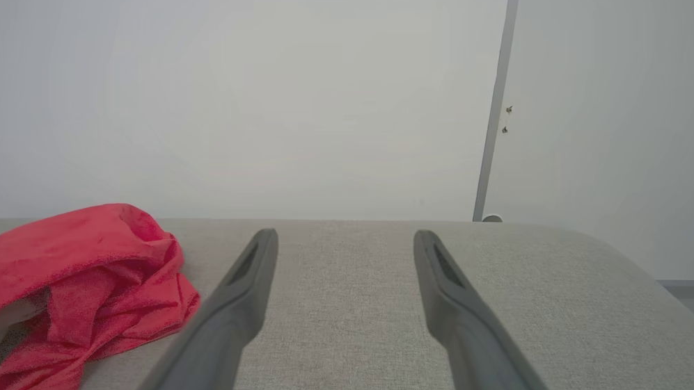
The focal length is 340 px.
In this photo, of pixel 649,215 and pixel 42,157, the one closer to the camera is pixel 42,157.
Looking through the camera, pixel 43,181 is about 24.7 inches away.
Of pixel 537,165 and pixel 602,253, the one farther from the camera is pixel 537,165.
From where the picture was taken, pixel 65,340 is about 9.2 inches away.
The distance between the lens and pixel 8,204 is 25.5 inches.
